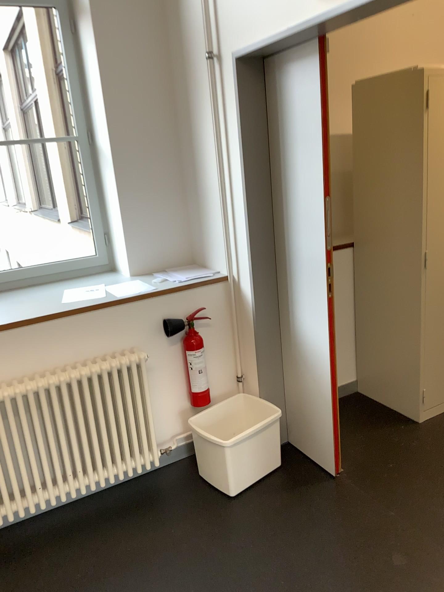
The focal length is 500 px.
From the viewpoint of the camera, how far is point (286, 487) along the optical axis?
7.82 ft

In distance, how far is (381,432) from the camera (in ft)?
9.11

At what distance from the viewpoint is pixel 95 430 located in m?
2.31

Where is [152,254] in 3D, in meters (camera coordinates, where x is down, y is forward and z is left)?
(-0.21, 2.94, 0.41)

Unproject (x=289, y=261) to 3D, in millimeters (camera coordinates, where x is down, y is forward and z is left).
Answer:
(-136, 2398, -330)

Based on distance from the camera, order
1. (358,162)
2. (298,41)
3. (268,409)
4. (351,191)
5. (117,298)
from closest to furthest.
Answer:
(298,41) < (117,298) < (268,409) < (358,162) < (351,191)

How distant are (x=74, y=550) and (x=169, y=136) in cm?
214

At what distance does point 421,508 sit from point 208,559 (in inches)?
37.4

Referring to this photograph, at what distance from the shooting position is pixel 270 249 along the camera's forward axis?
2.44 meters

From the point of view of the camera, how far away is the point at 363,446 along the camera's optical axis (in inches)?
104

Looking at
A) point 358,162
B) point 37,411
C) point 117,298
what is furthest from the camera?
point 358,162

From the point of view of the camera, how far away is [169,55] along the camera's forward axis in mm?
2713

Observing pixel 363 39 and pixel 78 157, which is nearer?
pixel 78 157

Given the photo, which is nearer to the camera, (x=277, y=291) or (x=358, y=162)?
(x=277, y=291)

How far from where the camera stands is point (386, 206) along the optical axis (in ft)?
8.92

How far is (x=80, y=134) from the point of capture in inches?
114

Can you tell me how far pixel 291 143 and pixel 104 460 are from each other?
67.1 inches

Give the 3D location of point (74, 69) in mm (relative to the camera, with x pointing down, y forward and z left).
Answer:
(-1249, 2809, 834)

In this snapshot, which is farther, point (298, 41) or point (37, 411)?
point (37, 411)

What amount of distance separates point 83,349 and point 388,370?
1.77m

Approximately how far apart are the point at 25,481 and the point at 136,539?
55 centimetres

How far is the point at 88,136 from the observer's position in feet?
9.44

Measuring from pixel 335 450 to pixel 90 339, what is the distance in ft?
4.25
